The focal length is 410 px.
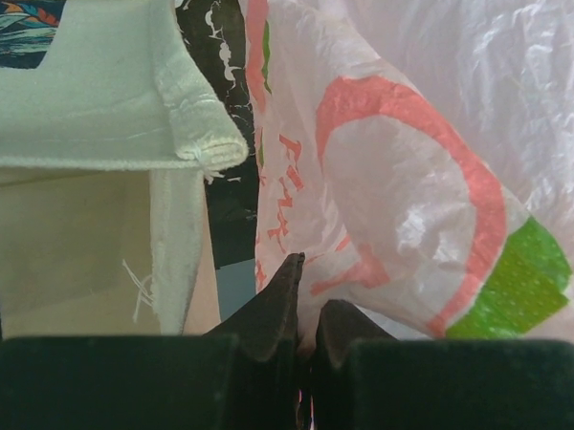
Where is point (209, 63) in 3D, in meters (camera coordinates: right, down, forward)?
(-0.057, -0.114, 0.313)

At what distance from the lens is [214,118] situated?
0.286 ft

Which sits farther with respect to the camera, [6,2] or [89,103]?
[6,2]

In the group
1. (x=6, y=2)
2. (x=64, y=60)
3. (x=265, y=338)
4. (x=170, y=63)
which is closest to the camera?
(x=265, y=338)

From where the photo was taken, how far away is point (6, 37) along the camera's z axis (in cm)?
17.5

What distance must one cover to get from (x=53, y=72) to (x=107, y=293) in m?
0.154

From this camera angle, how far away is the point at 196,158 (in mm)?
81

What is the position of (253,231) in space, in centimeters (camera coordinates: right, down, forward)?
(-3.2, 1.7, 42.1)

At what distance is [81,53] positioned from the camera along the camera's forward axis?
167 millimetres

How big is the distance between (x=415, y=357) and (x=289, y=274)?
0.088m

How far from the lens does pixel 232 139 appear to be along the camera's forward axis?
8.1 centimetres

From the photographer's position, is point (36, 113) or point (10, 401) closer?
point (10, 401)

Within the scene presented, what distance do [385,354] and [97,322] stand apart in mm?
256

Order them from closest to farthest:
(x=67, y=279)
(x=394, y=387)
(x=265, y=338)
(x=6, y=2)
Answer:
(x=394, y=387)
(x=265, y=338)
(x=6, y=2)
(x=67, y=279)

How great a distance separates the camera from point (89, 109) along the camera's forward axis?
0.121 metres

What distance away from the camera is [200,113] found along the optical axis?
91 mm

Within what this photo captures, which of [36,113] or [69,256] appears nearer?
[36,113]

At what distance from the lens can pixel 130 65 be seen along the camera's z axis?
0.153 meters

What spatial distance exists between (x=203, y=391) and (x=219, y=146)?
56mm

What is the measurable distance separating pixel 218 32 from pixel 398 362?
31.1cm

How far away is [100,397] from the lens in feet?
0.102

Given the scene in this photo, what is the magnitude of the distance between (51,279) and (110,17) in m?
0.154

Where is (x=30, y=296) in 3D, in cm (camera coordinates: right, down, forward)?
(-14.8, 4.7, 24.5)
